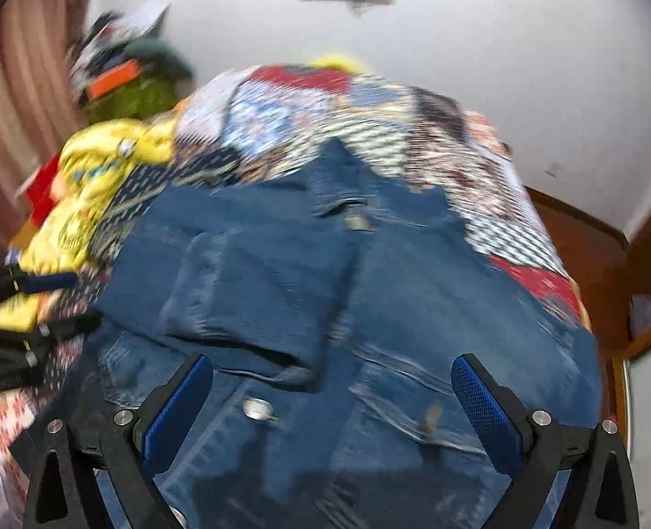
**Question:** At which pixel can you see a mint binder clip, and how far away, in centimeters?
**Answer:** This photo doesn't show any mint binder clip.

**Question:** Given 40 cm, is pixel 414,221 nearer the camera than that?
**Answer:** yes

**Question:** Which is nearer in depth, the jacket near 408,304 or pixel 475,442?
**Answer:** pixel 475,442

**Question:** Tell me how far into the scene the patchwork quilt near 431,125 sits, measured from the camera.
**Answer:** 48.1 cm

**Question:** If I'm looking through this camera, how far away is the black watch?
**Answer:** I can't see the black watch here.

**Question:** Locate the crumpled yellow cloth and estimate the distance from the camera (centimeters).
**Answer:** 95,189, 37.3 cm

